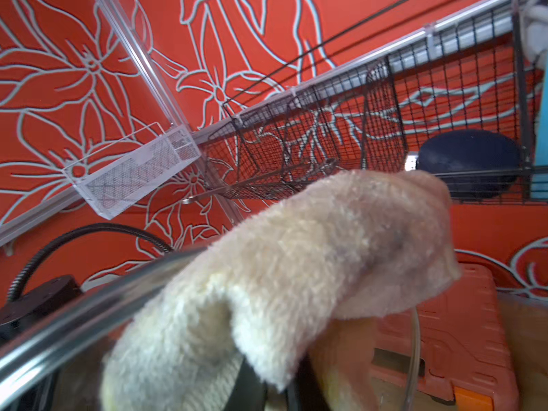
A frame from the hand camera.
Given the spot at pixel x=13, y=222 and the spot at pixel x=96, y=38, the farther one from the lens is the spot at pixel x=96, y=38.
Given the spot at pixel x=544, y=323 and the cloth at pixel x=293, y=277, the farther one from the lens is the spot at pixel x=544, y=323.
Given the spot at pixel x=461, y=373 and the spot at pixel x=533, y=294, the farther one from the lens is the spot at pixel x=533, y=294.
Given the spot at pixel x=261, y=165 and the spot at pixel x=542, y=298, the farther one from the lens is the spot at pixel x=261, y=165.
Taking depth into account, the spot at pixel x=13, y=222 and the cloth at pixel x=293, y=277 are 685 millimeters apart.
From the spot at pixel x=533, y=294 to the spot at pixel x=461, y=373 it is 210 millimeters.
